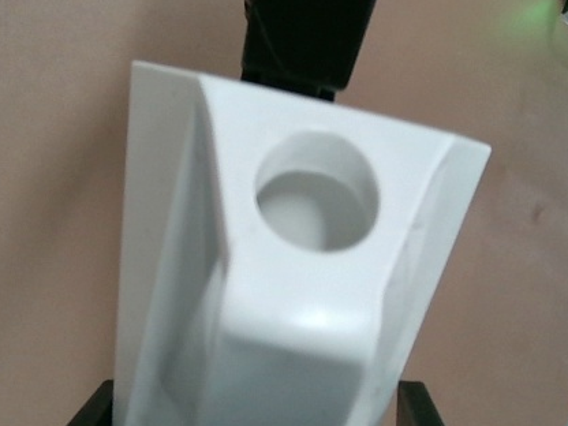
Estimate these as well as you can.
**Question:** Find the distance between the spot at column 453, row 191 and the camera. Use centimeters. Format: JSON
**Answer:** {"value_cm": 10.6}

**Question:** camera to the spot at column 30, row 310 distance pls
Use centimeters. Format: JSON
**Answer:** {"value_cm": 42.8}

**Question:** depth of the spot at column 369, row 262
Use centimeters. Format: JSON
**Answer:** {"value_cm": 8.7}

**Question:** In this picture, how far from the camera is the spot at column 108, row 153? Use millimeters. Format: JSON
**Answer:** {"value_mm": 458}

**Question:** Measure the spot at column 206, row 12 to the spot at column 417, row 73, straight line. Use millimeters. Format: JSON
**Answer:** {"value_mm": 250}

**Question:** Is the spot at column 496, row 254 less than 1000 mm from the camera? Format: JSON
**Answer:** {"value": true}

